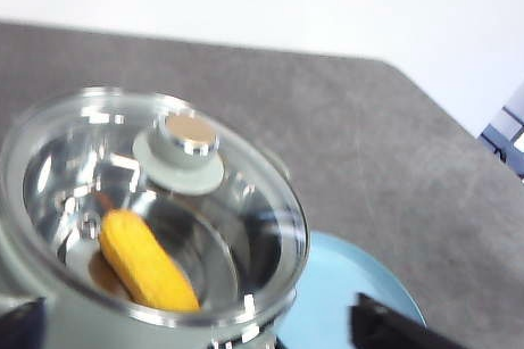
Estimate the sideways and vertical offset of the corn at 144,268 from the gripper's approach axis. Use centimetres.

Left 4.3 cm, down 11.4 cm

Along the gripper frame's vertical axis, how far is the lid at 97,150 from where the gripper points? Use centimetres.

Down 3.8 cm

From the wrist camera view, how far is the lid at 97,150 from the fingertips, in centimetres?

33.4 cm

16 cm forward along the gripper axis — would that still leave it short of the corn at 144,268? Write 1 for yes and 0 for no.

1

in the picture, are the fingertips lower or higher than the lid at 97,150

Lower

